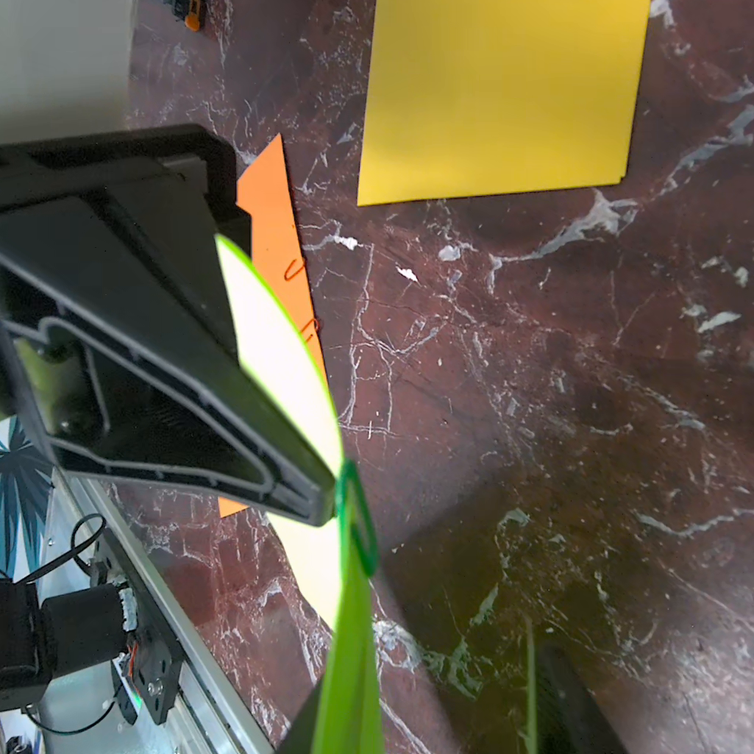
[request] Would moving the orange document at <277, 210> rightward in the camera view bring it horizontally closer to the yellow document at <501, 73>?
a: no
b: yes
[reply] b: yes
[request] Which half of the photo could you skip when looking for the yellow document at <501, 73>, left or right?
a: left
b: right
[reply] a: left
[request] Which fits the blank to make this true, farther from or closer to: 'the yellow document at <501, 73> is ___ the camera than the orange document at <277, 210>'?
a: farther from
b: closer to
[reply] b: closer to
